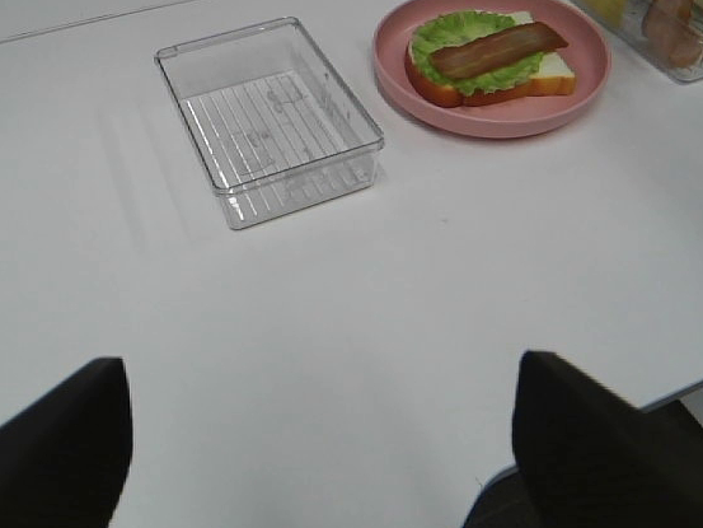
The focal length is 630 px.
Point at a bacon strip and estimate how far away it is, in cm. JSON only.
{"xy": [498, 50], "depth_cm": 55.7}
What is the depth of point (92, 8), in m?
0.686
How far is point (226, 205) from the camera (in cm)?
46.0
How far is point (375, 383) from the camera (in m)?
0.388
